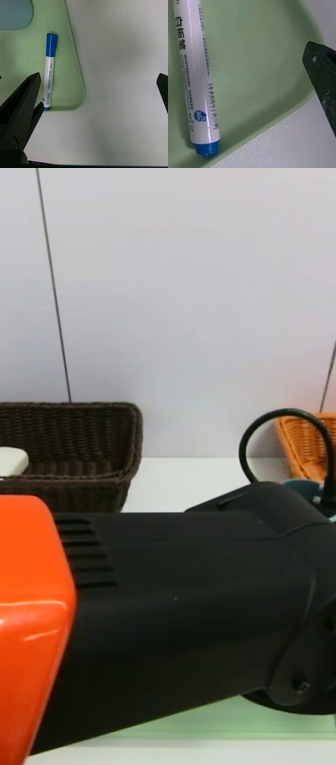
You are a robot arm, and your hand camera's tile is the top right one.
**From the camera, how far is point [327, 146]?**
22.1 cm

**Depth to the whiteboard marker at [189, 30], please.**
17.0 cm

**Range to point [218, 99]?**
19.2 cm

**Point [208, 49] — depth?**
18.9 cm

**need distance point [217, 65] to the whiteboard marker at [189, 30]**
3.0 cm

